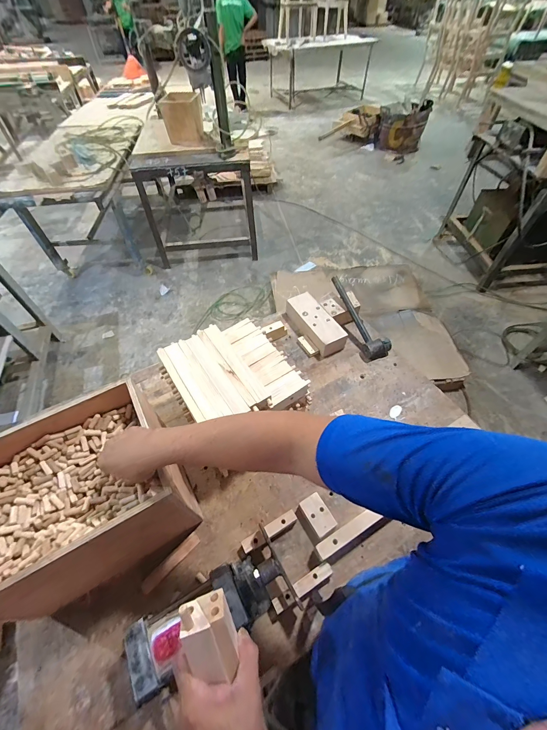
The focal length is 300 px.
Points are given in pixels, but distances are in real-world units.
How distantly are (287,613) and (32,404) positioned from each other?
186.0 cm

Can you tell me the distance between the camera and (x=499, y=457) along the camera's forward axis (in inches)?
8.73

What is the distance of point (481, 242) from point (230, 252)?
6.403ft

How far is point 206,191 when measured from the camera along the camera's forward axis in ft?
7.062

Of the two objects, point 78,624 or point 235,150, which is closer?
point 78,624

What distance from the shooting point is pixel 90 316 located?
85.90 inches

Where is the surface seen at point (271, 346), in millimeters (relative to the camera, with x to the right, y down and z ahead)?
(-6, -45, 742)

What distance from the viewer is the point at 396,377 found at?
85.8 centimetres

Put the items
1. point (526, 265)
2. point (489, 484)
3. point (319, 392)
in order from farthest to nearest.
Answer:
point (526, 265) → point (319, 392) → point (489, 484)

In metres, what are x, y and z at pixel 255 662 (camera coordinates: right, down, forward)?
(-0.021, 0.351, 0.351)

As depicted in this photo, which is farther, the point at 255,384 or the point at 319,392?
the point at 319,392

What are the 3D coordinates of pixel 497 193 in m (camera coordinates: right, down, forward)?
(1.595, -1.221, 2.121)

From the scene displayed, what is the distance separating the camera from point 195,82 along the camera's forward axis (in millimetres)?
2122

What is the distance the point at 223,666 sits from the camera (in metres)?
0.343

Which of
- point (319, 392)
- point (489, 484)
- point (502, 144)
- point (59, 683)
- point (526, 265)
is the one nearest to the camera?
point (489, 484)

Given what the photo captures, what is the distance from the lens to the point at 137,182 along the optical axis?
202.5cm

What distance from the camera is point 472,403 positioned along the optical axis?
5.786ft

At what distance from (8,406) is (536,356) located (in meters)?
3.185

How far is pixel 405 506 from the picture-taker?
271 mm

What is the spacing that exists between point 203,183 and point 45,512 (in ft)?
7.058

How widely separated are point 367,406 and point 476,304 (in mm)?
1898

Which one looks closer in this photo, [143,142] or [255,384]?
[255,384]

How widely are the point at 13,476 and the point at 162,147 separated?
2.529m
